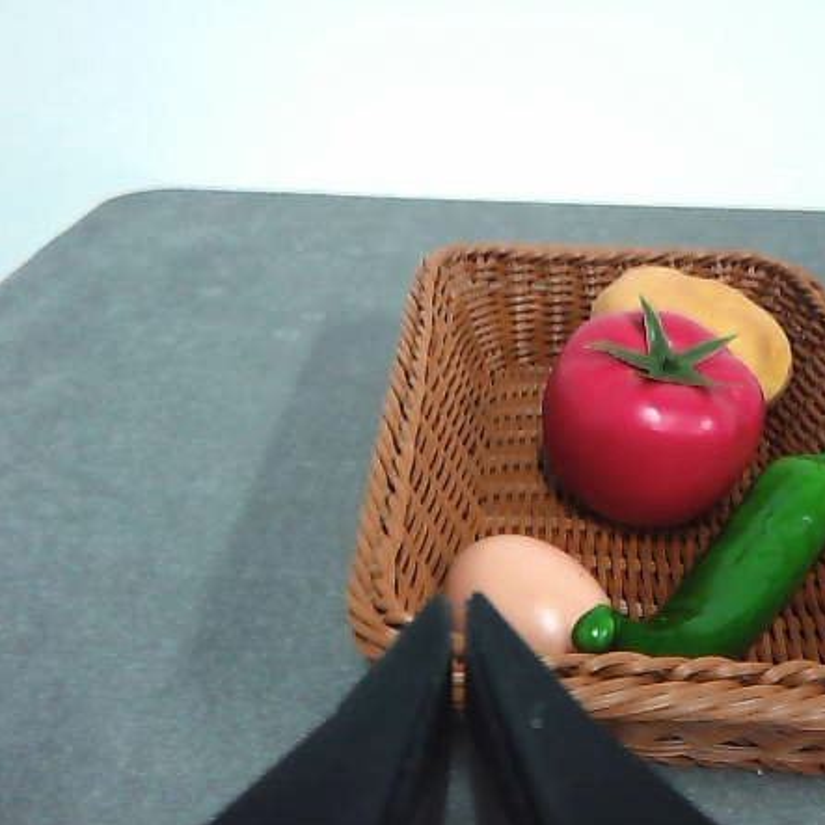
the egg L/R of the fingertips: right
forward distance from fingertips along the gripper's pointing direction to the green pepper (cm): 12.7
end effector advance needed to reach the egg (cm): 10.9
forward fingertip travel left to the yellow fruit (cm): 26.5
